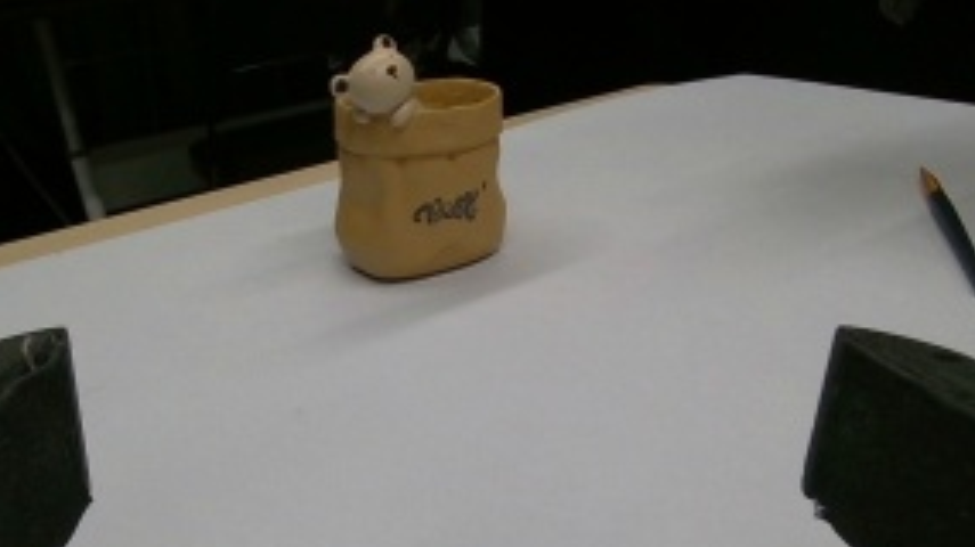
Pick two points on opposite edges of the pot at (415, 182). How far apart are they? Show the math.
Physical size: about 7.4 cm
Edges: (335, 159), (496, 154)
Apparent size = sqrt((496 - 335)^2 + (159 - 154)^2) = 161 px
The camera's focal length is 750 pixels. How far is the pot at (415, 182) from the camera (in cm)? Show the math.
Distance = focal length * physical size / apparent size = 750 * 7.4 / 161 = 34.5 cm
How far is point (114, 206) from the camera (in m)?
1.690
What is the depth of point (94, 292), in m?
0.372
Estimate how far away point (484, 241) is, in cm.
35.7
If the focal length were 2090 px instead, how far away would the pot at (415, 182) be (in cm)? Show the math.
Distance = focal length * physical size / apparent size = 2090 * 7.4 / 161 = 96.1 cm
